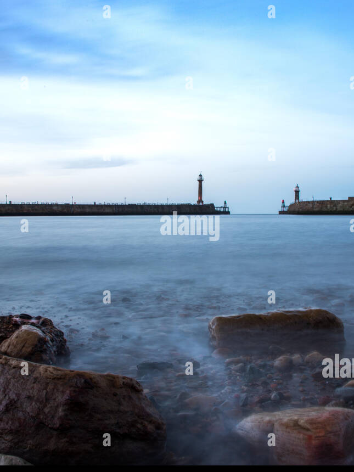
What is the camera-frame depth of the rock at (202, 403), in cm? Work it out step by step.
Opposite edges: (185, 401), (215, 405)
Physical span across the view ≈ 26.2 cm
Apparent span = sqrt((215 - 185)^2 + (405 - 401)^2) = 30 px
Focal length ≈ 400 px
Depth = focal length * physical span / apparent span = 400 * 26.2 / 30 = 349.3 cm
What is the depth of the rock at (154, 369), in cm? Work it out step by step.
Opposite edges: (136, 371), (173, 364)
Physical span across the view ≈ 39.6 cm
Apparent span = sqrt((173 - 136)^2 + (371 - 364)^2) = 38 px
Depth = focal length * physical span / apparent span = 400 * 39.6 / 38 = 416.8 cm
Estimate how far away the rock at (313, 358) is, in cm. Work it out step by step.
Opposite edges: (304, 358), (323, 358)
Physical span across the view ≈ 21.2 cm
Apparent span = 323 - 304 = 19 px
Depth = focal length * physical span / apparent span = 400 * 21.2 / 19 = 446.3 cm
